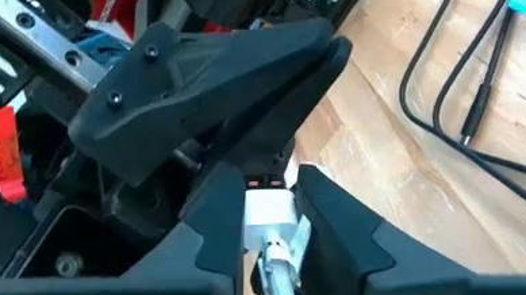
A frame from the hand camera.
Operator: Q: how far are the fingertips from the blue tag?
A) 162 millimetres
B) 264 millimetres
Robot: B
